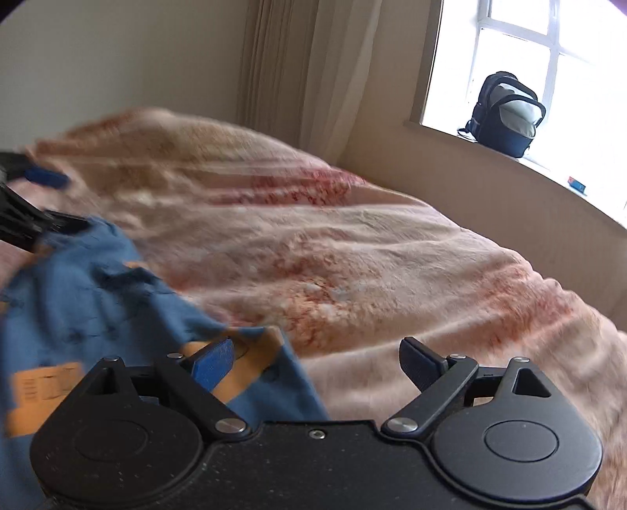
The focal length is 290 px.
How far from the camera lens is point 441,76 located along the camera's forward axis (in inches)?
48.53

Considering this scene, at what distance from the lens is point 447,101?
137.8 centimetres

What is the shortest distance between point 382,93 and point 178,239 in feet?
4.976

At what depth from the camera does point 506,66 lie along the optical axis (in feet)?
4.363

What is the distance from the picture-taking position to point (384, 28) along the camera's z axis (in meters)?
1.151

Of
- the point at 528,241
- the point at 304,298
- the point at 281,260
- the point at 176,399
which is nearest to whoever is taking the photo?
the point at 176,399

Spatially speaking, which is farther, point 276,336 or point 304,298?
point 304,298

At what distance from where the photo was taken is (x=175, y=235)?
256mm

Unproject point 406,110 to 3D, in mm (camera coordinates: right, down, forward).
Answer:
(465, -832, 1328)

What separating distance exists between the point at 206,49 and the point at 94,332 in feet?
7.000

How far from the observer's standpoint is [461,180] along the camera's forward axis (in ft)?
4.173

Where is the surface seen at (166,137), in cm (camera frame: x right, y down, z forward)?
(-24.8, -21.6, 39.8)

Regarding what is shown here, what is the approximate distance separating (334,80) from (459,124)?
0.769 m

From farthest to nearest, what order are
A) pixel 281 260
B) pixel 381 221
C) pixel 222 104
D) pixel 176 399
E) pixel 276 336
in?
pixel 222 104
pixel 381 221
pixel 281 260
pixel 276 336
pixel 176 399

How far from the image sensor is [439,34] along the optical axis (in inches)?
40.36

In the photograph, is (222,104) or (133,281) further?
(222,104)

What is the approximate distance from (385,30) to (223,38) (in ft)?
3.746

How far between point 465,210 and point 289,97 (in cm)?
126.8

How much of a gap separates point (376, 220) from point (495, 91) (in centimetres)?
140.1

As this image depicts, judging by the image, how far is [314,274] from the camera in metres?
0.223

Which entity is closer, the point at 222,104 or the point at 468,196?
the point at 468,196

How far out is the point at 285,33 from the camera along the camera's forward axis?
139.3cm

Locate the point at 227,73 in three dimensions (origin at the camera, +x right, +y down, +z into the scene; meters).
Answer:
(-0.658, -1.425, 1.718)
